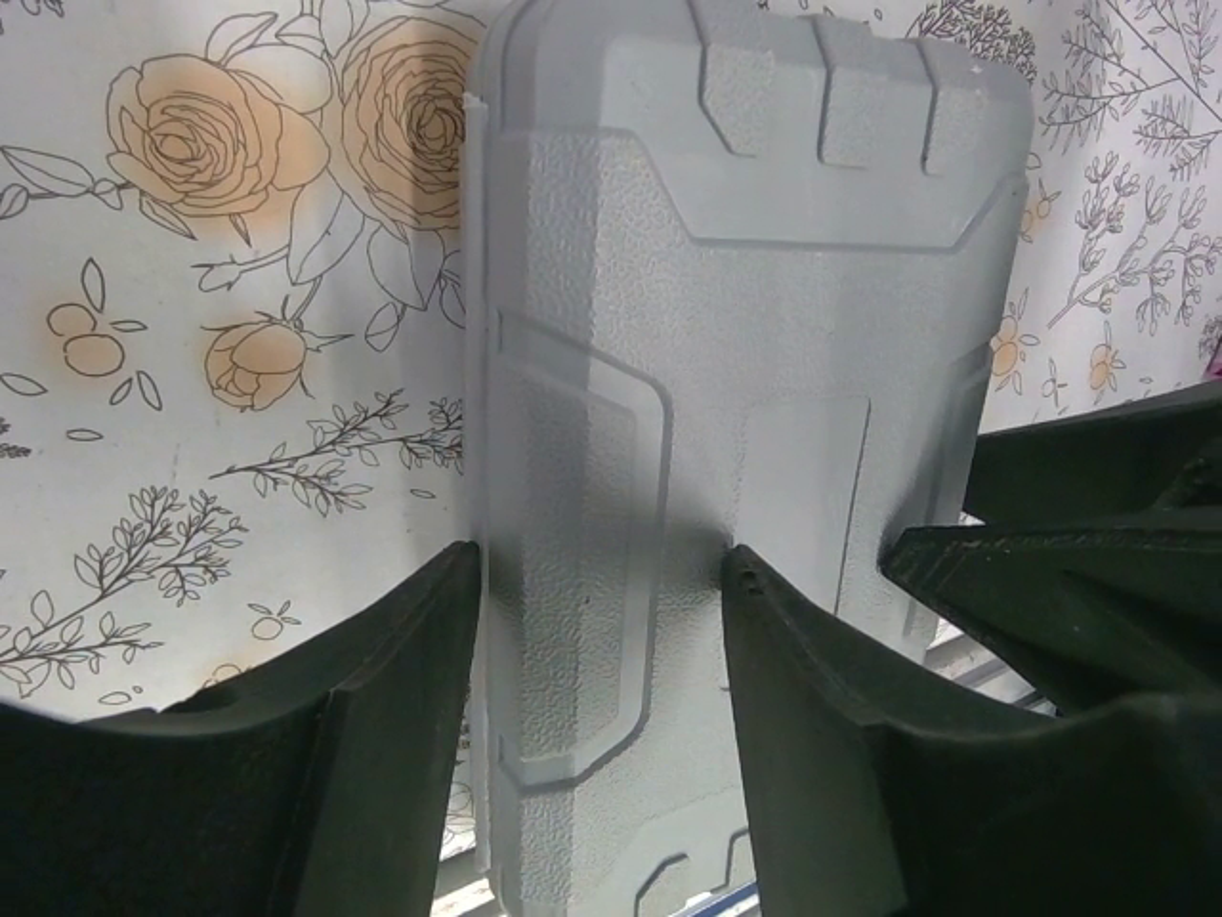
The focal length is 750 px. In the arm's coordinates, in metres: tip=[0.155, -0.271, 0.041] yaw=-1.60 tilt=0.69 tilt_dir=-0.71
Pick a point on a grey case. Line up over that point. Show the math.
Grey case: at (739, 220)
Where the gripper would land: (596, 561)
Gap right in the picture ≈ 0.021 m
Gap up in the picture ≈ 0.065 m
Picture right, in the arm's axes = (cos(yaw), sin(yaw)) = (cos(-1.60), sin(-1.60)) = (-0.029, -1.000)
Picture up, in the arm's axes = (-sin(yaw), cos(yaw)) = (1.000, -0.029)
Move = gap right · picture right + gap up · picture up = 0.021 · (-0.029, -1.000) + 0.065 · (1.000, -0.029) = (0.064, -0.023) m
Goal = tip + move = (0.155, -0.271) + (0.064, -0.023) = (0.219, -0.294) m
Length of the move = √(0.064² + (-0.023)²) = 0.068 m
Lined up already (within 0.02 m)? 0.068 ≥ 0.02, so no
